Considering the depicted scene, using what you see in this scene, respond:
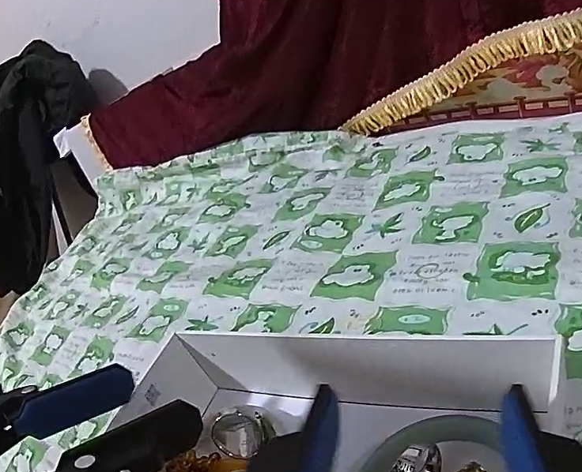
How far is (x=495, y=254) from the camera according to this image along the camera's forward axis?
245 millimetres

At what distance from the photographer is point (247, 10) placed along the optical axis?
0.429 m

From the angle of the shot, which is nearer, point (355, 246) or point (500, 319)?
point (500, 319)

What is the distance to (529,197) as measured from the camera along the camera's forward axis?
0.896 feet

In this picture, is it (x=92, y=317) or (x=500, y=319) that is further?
(x=92, y=317)

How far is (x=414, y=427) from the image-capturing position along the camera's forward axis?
174 mm

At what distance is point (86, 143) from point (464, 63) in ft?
1.700

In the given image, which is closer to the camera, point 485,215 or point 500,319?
point 500,319

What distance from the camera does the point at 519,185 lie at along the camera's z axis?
0.950 feet

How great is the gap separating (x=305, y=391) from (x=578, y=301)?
5.30 inches

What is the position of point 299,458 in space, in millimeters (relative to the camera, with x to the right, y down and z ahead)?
(0, 40, 82)

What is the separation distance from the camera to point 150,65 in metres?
0.970

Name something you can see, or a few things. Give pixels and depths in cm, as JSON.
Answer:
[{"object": "dark garment", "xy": [12, 157], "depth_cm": 94.3}]

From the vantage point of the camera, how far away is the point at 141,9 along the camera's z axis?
0.900 metres

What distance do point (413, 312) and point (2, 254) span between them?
3.558 ft

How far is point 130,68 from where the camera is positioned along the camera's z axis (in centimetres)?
100.1

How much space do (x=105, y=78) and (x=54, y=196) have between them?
0.288m

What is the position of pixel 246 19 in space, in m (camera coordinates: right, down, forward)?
(-0.052, -0.205, 0.433)
